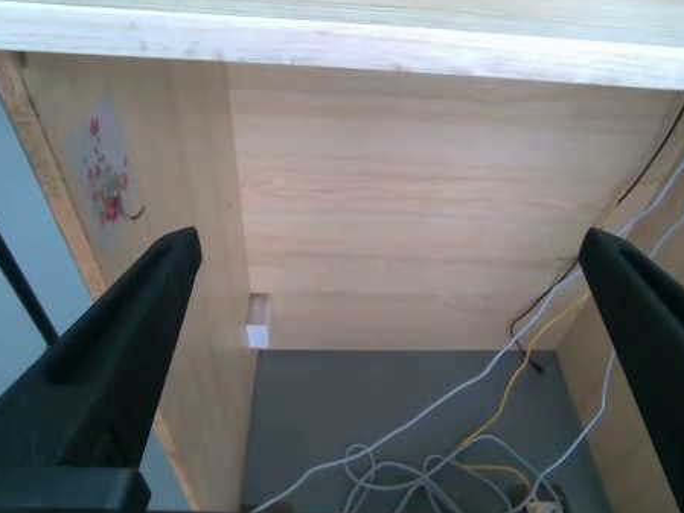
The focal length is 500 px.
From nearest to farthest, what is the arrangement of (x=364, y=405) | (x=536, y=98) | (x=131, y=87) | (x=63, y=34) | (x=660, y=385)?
(x=660, y=385) → (x=63, y=34) → (x=131, y=87) → (x=536, y=98) → (x=364, y=405)

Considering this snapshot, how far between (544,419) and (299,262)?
634mm

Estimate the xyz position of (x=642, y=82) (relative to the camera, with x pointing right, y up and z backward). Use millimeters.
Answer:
(135, 79, -225)

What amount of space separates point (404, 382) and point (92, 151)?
2.983ft

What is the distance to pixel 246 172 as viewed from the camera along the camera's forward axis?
77.9cm

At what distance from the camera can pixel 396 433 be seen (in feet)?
3.391

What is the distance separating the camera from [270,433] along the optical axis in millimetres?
1014

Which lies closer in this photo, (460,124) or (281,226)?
(460,124)

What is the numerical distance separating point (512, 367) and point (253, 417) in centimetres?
58.5

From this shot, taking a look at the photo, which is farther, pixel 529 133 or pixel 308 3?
pixel 529 133

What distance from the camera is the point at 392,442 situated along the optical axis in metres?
1.024

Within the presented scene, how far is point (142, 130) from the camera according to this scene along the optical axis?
1.248 feet

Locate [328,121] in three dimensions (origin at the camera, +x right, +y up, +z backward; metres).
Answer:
(-0.021, 0.193, -0.726)

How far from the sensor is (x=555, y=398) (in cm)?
110.3

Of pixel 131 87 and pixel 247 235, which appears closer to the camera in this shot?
pixel 131 87

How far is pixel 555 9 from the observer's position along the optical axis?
217 mm

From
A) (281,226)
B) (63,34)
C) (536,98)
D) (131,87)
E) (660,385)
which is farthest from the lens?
(281,226)

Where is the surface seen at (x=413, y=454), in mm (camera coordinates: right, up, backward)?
(143, -402, -1012)

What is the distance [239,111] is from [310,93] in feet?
0.331

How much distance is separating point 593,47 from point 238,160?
2.023 ft

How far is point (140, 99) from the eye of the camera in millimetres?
375

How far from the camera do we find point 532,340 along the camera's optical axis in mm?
1143

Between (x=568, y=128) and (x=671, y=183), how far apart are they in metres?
0.214
